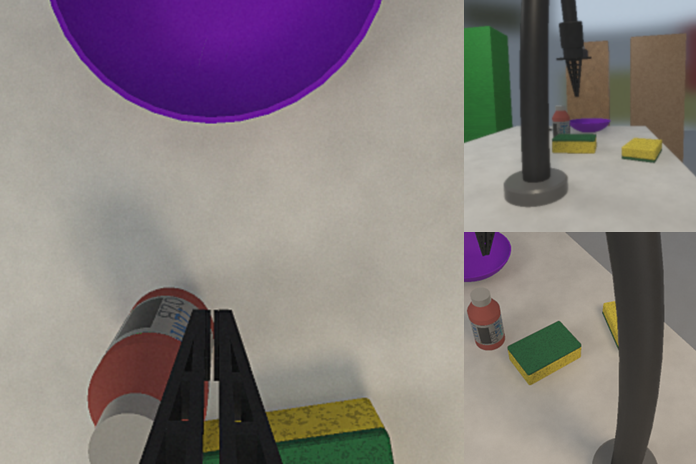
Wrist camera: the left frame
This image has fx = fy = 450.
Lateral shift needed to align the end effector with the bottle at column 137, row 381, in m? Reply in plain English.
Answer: The arm's lateral step to align the jaws with the bottle at column 137, row 381 is 0.03 metres left.
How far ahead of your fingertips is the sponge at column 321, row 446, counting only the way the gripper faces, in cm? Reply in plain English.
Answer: Measured along the approach axis, the fingertips are short of the sponge at column 321, row 446 by 6 centimetres.
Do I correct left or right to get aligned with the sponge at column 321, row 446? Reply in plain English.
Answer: To center on the sponge at column 321, row 446, the arm must translate right.
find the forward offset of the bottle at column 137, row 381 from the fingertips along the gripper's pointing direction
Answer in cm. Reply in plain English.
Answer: The forward distance from the fingertips along the approach axis to the bottle at column 137, row 381 is 3 centimetres.
